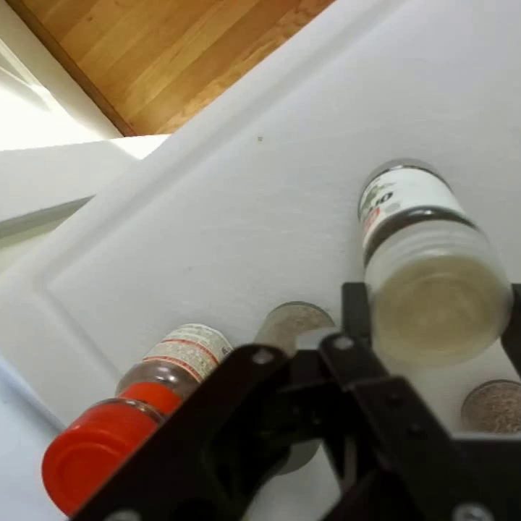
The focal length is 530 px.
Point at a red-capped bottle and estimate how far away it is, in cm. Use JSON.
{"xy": [94, 449], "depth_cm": 19.8}
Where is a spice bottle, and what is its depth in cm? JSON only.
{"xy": [409, 195], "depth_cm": 21.0}
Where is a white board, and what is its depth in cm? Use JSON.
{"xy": [276, 189], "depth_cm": 28.0}
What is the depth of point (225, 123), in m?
0.274
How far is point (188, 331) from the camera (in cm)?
28.9
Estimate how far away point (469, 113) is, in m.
0.260
